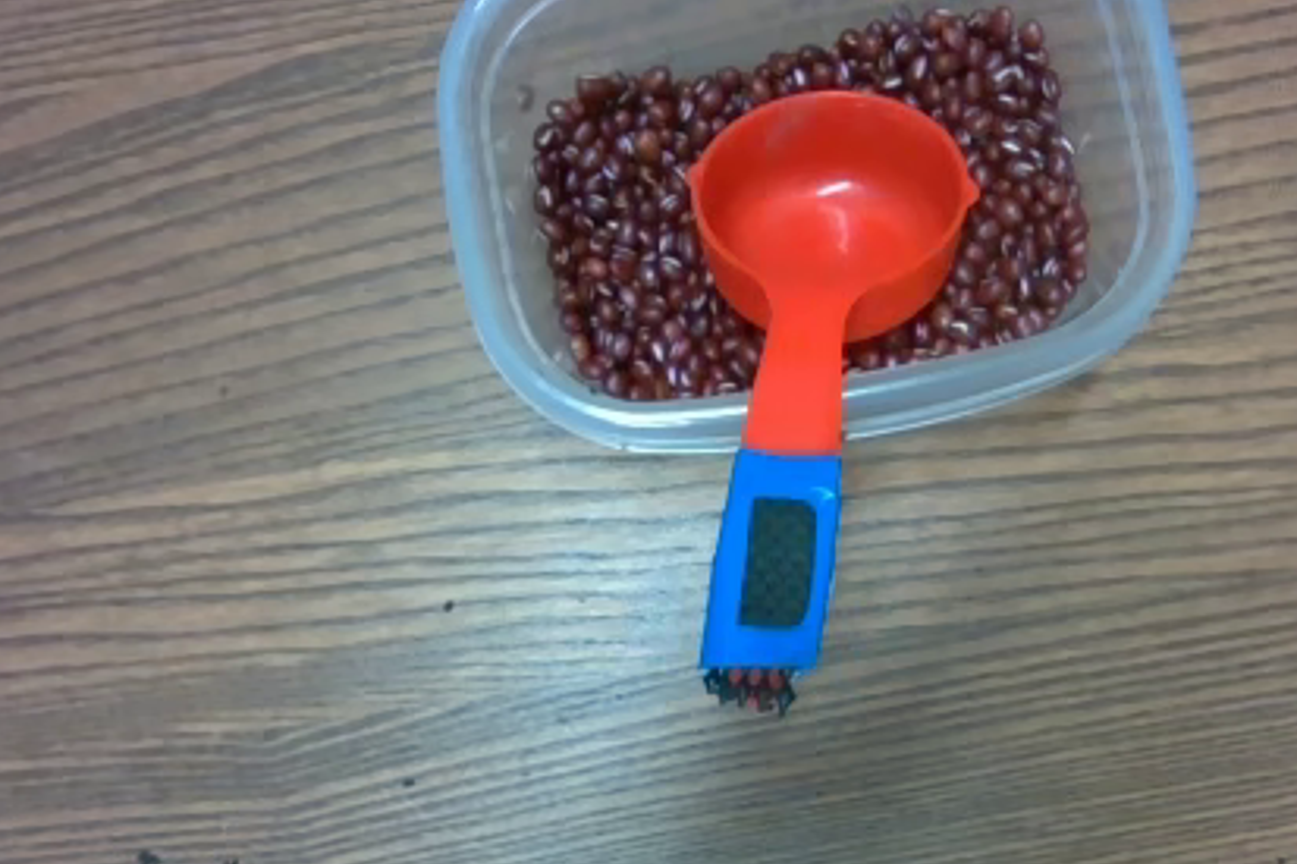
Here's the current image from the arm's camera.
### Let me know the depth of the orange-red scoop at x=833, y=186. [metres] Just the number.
0.264

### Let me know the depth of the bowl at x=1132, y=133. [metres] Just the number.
0.228

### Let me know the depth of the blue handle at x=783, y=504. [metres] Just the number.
0.201

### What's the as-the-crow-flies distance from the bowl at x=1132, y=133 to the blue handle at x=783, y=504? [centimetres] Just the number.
11.9

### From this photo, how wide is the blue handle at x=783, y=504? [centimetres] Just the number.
2.2

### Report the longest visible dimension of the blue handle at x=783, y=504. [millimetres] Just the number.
43

